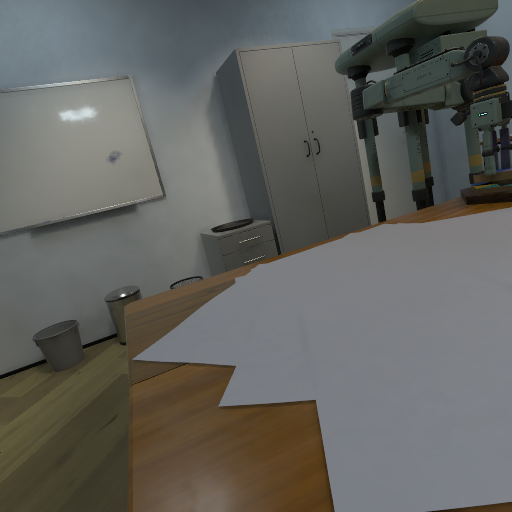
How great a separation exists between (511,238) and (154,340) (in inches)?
21.16

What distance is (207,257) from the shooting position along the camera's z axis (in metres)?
2.91

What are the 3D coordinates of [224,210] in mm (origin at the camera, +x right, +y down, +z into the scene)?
(-267, -386, 2976)

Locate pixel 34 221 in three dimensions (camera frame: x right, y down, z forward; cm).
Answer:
(-153.2, -23.9, 242.6)

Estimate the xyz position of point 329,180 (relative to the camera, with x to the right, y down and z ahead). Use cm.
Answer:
(59.0, -60.6, 281.7)

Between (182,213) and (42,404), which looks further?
(182,213)

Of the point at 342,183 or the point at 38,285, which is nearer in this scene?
the point at 38,285

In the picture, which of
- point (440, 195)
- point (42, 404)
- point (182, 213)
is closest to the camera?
point (42, 404)

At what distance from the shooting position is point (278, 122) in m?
2.59

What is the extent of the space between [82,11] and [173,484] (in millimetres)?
3077

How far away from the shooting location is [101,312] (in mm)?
2672

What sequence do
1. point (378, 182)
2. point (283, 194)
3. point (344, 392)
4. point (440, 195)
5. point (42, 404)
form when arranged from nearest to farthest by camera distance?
point (344, 392) → point (378, 182) → point (42, 404) → point (283, 194) → point (440, 195)

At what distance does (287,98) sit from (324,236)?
1.09m

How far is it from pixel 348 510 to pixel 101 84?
2.92 m

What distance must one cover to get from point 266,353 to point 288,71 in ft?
8.74

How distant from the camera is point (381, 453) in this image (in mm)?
207

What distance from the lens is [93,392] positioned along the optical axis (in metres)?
1.95

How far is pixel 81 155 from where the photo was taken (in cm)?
249.8

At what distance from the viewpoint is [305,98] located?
2.65 meters

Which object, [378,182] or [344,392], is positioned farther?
[378,182]

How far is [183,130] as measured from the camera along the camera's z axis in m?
2.77

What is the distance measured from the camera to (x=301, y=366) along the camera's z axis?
31.8 cm

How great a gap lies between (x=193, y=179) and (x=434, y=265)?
2.56 m
